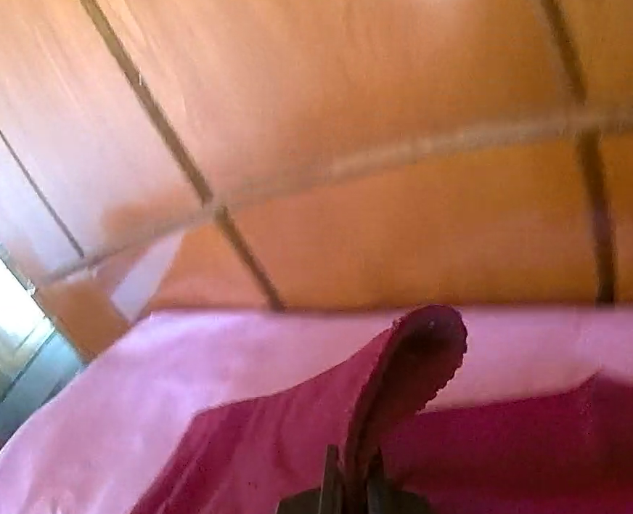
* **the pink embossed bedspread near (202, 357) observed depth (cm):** 57
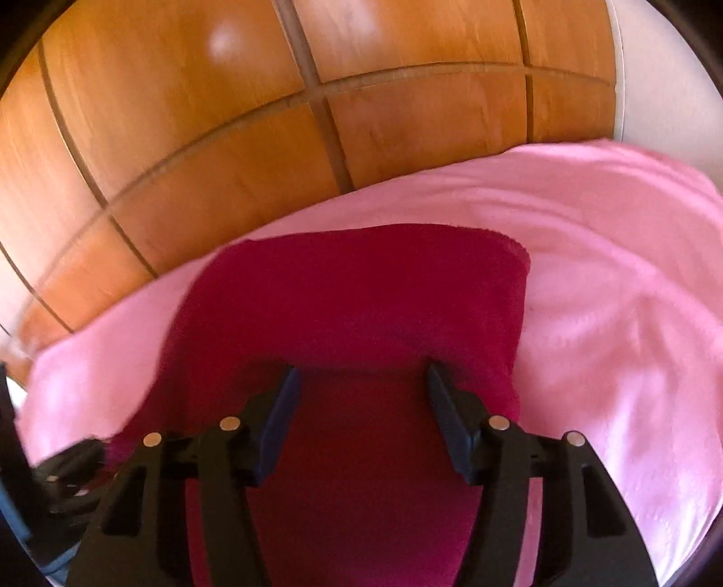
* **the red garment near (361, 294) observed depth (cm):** 14
